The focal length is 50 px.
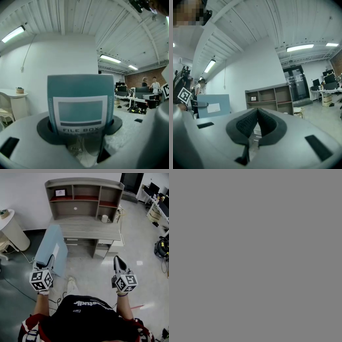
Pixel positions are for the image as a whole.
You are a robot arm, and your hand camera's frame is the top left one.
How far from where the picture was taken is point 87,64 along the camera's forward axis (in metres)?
1.086

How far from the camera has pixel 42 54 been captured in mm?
811

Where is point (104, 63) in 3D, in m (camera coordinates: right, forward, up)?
(1.234, 2.878, 1.309)

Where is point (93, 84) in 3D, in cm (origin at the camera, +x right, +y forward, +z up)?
(1.2, 6.4, -0.1)

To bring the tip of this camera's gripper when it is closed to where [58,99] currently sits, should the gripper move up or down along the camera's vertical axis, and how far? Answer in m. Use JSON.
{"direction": "up", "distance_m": 0.032}

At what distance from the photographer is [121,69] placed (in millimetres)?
3653

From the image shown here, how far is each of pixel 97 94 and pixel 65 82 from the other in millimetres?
43

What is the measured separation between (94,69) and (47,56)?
112.6cm

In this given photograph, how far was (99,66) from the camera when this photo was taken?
3.760 meters

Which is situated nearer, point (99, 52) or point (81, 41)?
point (81, 41)

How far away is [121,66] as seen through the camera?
134.09 inches

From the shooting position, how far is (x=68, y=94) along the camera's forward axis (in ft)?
0.196

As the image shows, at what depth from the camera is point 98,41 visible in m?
1.458

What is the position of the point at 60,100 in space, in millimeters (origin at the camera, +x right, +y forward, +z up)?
(-30, 58, -21)

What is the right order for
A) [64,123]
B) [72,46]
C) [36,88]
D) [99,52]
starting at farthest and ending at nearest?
[99,52] > [72,46] > [36,88] > [64,123]

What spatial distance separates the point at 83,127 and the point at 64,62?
3.660ft

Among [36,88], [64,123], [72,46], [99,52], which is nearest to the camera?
[64,123]

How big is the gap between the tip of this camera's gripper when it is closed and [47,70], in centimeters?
110.8

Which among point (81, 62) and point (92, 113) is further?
point (81, 62)

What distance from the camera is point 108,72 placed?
4.367m

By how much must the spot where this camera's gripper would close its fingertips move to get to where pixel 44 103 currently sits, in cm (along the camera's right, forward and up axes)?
(-79.4, 69.0, -34.6)

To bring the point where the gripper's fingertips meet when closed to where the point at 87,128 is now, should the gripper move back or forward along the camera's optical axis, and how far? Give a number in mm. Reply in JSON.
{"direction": "back", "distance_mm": 53}

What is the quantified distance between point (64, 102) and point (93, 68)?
115.3cm

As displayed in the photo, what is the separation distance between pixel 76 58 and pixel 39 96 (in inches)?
44.37

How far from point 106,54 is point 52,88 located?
283.9cm

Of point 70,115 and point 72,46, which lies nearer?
point 70,115

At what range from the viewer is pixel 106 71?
4.332 metres
